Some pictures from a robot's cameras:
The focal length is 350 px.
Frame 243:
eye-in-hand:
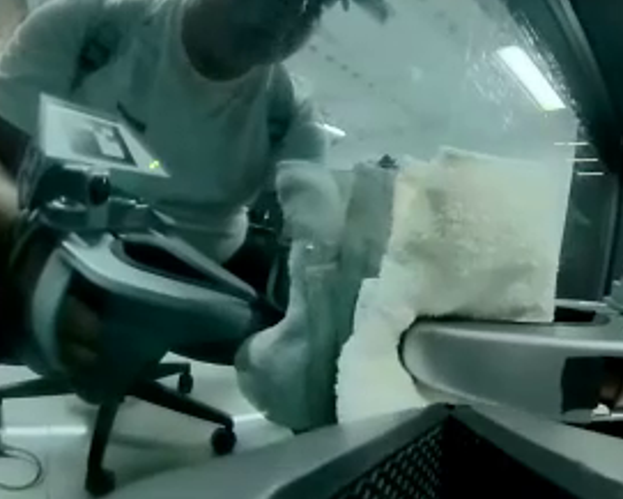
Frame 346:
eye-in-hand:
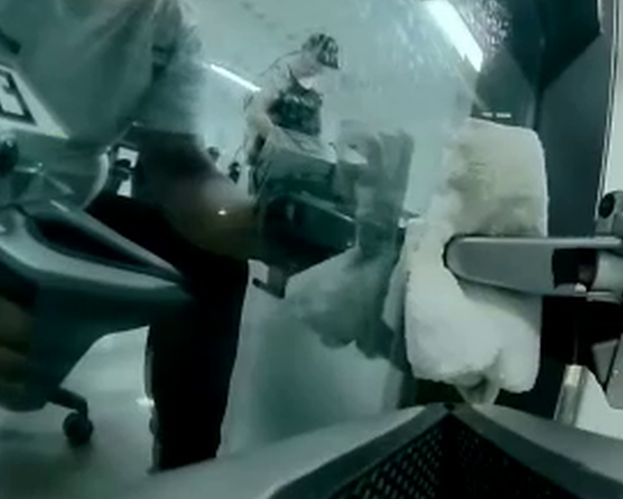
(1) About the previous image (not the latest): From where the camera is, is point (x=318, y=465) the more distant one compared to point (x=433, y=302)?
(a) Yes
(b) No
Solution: b
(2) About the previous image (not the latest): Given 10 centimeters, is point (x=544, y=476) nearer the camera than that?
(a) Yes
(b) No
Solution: a
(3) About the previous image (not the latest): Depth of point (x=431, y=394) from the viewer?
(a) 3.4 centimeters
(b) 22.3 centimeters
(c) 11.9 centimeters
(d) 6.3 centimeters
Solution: c
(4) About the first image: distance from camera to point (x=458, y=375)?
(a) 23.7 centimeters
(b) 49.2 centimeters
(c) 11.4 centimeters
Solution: c
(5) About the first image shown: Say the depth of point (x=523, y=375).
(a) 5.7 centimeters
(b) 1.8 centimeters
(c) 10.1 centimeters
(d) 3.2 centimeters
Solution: c
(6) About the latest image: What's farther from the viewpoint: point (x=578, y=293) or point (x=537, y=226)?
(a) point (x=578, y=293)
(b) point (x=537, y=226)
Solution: b
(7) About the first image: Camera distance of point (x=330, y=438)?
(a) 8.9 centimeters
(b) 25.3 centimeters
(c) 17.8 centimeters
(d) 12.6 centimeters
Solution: a
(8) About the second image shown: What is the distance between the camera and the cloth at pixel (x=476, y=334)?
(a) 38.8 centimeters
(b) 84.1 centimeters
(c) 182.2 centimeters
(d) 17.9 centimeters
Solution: d
